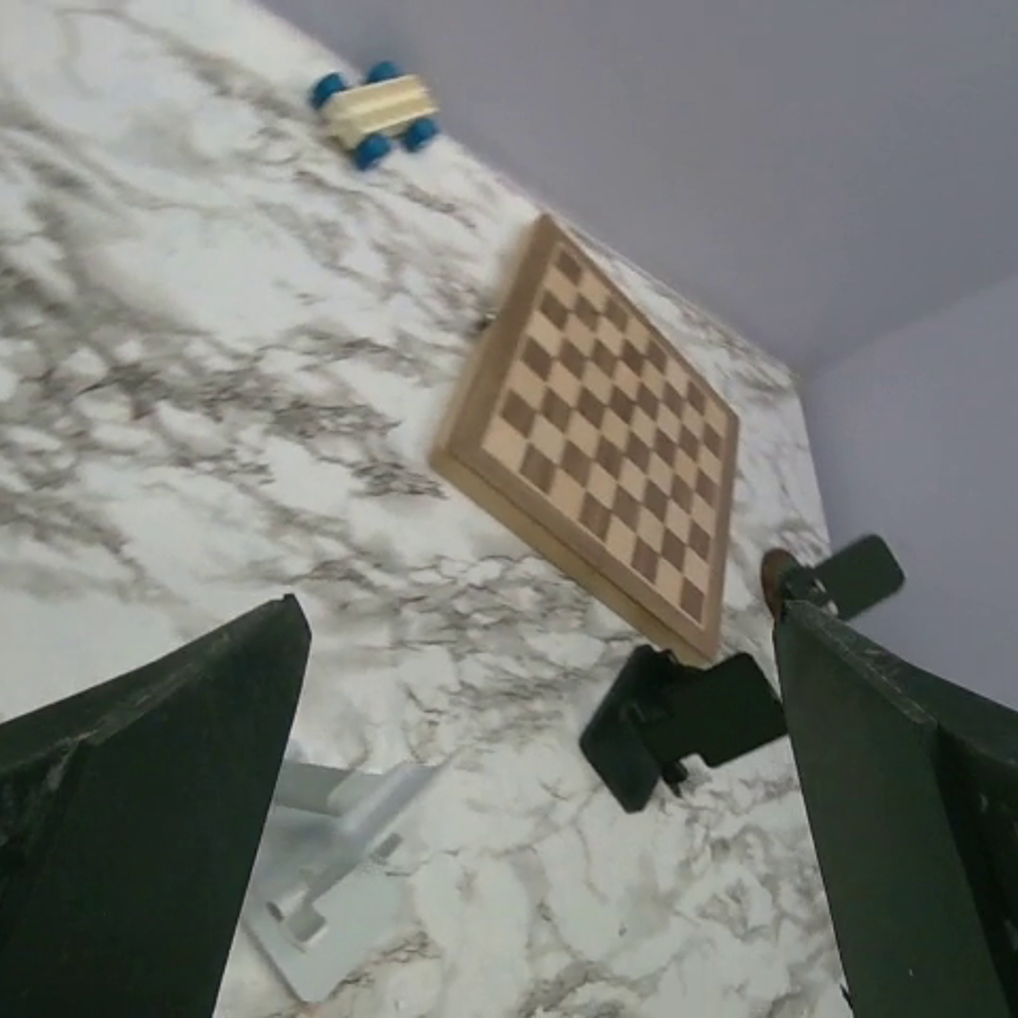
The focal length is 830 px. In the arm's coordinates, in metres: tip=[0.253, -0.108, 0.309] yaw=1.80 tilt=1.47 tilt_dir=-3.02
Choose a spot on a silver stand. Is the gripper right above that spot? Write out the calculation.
Silver stand: at (321, 879)
Spot straight below the gripper: (44, 840)
Error right in the picture ≈ 0.079 m
Error up in the picture ≈ -0.015 m
Picture right, in the arm's axes = (cos(yaw), sin(yaw)) = (cos(1.80), sin(1.80)) = (-0.227, 0.974)
Picture up, in the arm's axes = (-sin(yaw), cos(yaw)) = (-0.974, -0.227)
Move = error right × picture right + error up × picture up = 0.079 × (-0.227, 0.974) + (-0.015) × (-0.974, -0.227) = (-0.003, 0.080) m
New position = tip + move = (0.253, -0.108) + (-0.003, 0.080) = (0.250, -0.028) m
Distance to move = √((-0.003)² + 0.080²) = 0.080 m
Lined up (within 0.02 m)? 0.080 ≥ 0.02, so no
